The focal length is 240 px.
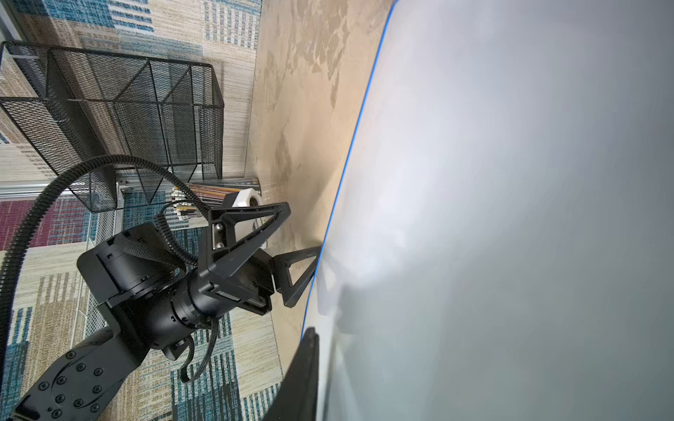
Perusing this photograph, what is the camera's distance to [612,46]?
0.274ft

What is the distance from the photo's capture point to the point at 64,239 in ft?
2.056

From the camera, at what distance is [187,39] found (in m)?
0.497

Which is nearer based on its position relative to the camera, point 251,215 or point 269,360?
point 251,215

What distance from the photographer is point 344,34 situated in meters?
0.223

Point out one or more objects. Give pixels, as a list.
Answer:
- board (511, 218)

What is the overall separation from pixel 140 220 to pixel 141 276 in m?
0.607

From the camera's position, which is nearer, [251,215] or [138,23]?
[251,215]

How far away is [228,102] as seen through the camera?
0.640 meters

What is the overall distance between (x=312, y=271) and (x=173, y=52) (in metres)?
0.541

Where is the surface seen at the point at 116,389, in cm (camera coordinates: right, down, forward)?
(-20.1, 15.6, 21.8)

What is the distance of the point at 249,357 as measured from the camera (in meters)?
0.658

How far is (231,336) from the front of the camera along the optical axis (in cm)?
66.5

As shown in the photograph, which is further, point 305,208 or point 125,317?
point 305,208

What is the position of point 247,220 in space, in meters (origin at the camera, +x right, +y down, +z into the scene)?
(-0.091, 0.012, 0.251)

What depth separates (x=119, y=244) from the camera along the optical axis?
235 mm

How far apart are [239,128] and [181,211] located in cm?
29.8

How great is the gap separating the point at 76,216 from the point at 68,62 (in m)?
0.414
